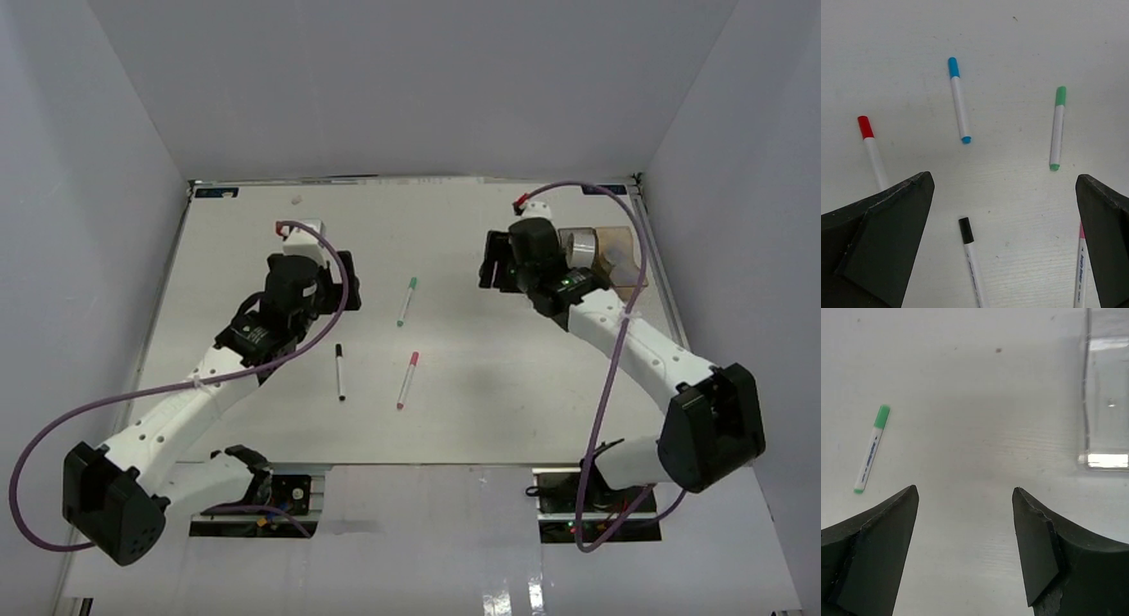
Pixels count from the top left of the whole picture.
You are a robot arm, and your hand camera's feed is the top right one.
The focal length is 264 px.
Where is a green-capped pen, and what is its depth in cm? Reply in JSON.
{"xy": [1057, 128], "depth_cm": 36.7}
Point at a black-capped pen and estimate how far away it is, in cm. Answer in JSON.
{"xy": [971, 261], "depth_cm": 31.0}
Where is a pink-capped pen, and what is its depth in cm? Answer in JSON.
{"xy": [1079, 268], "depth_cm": 33.1}
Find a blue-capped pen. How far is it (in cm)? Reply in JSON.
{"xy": [959, 99], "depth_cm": 34.9}
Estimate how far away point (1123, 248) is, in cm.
8.6
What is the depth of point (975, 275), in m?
0.307
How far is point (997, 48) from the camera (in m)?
0.386
